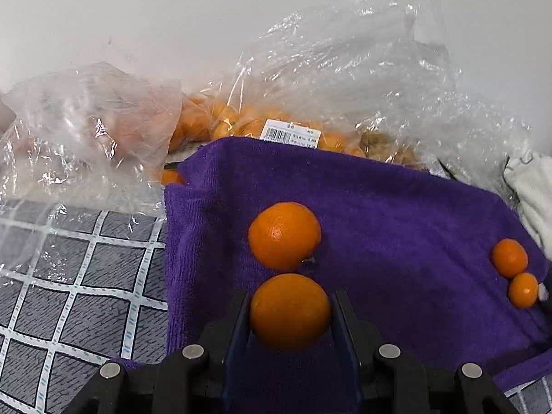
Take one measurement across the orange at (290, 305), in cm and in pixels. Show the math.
Physical size ≈ 3.1 cm
Edge pixels: (290, 273), (290, 351)
Size in the image = 351 - 273 = 78 px
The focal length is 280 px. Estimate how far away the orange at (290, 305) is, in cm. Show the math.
Distance from the camera = focal length * physical size / size in the image = 280 * 3.1 / 78 = 11.1 cm
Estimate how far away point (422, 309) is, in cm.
17.3
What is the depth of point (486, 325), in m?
0.17
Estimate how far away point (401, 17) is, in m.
0.26
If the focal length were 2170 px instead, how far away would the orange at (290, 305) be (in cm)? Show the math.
Distance from the camera = focal length * physical size / size in the image = 2170 * 3.1 / 78 = 86.2 cm
